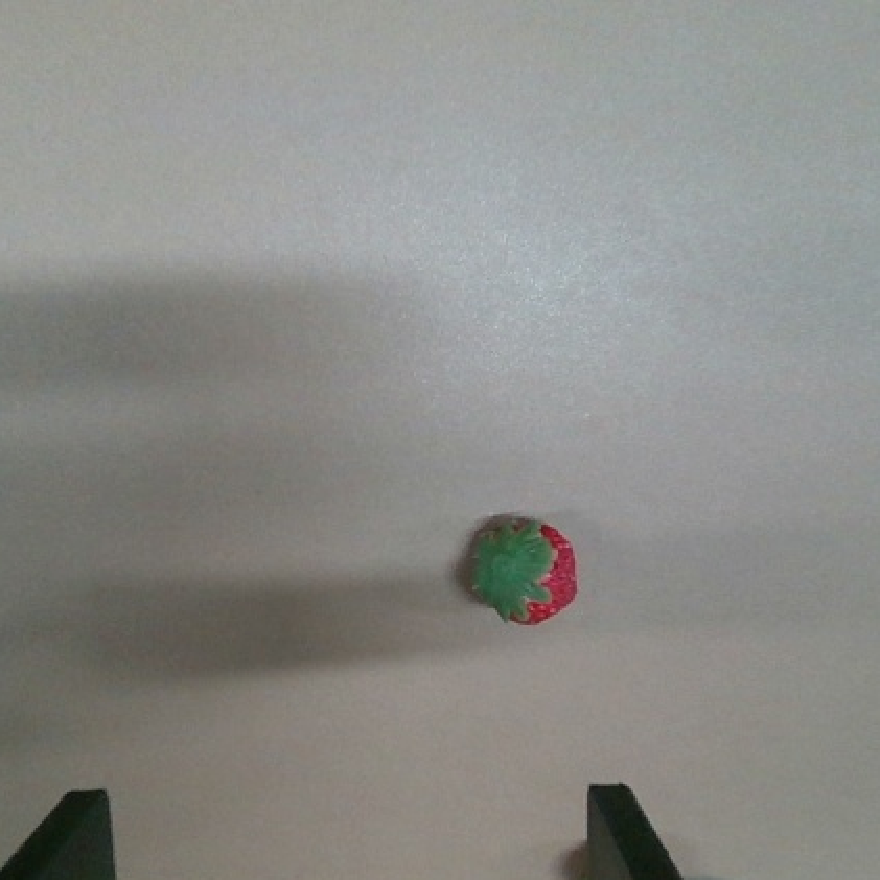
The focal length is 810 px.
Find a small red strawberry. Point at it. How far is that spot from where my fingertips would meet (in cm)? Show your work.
Where the fingertips would meet: at (351, 799), depth: about 16.4 cm
Small red strawberry: at (521, 554), depth: about 24.1 cm
Ahead = object depth - fingertip depth = 24.1 - 16.4 = 7.7 cm
Right of the fingertips: about 4.6 cm
Down from the fingertips: about -4.5 cm
Total distance = sqrt(ahead^2 + right^2 + down^2) = sqrt(7.7^2 + 4.6^2 + (-4.5)^2) = 10.0 cm
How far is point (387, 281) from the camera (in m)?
0.241
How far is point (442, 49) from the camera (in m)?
0.227
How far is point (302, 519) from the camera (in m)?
0.257
